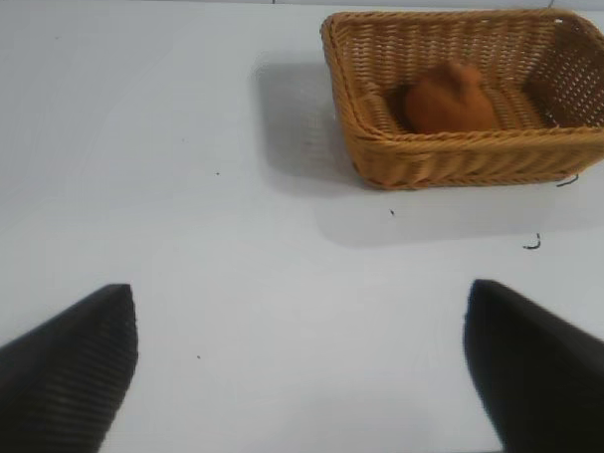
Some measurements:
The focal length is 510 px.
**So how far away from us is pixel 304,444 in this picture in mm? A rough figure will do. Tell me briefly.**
Its depth is about 345 mm.

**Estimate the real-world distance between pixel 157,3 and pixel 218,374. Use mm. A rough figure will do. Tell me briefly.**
Around 495 mm.

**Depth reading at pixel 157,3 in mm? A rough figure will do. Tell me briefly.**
The camera is 649 mm from pixel 157,3.

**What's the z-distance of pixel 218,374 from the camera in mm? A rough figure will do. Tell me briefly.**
368 mm, roughly.

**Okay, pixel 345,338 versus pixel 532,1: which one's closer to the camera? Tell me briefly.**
That's pixel 345,338.

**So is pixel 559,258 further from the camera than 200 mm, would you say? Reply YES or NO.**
YES.

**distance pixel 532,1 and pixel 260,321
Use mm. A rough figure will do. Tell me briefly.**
About 597 mm.

